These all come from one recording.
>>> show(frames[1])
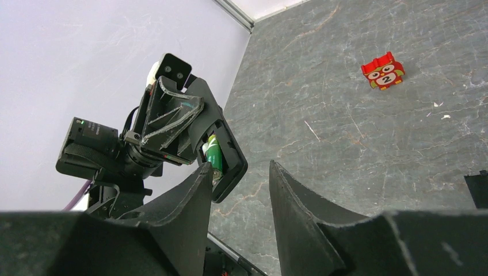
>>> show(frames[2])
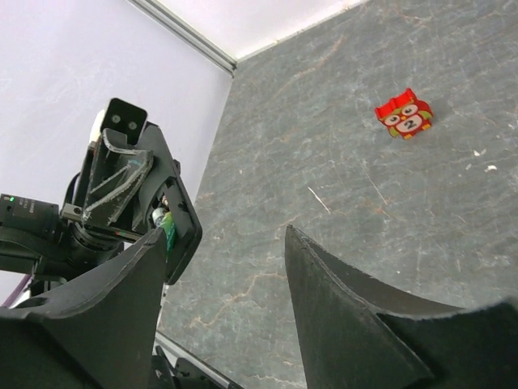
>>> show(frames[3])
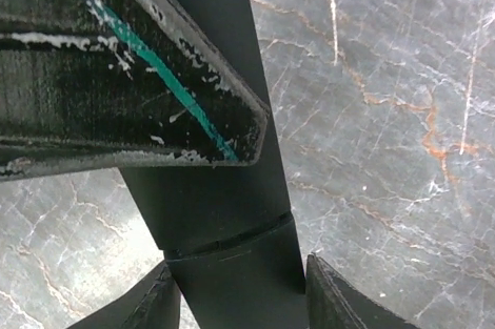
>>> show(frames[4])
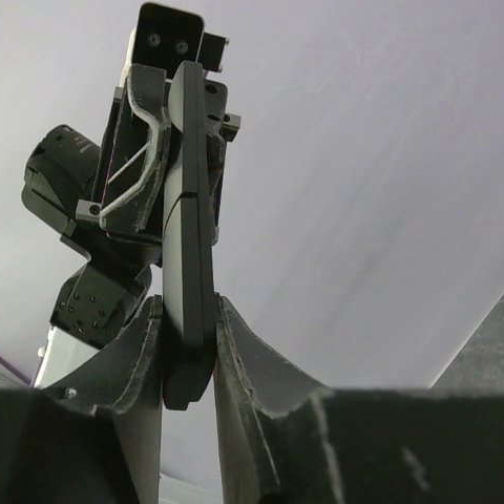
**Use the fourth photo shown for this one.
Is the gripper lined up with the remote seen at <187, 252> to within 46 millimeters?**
Yes

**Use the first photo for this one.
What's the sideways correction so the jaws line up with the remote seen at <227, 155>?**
Left 9 millimeters

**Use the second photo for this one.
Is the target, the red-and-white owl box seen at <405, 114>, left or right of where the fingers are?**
Right

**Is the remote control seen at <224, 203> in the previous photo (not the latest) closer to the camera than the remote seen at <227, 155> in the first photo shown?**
Yes

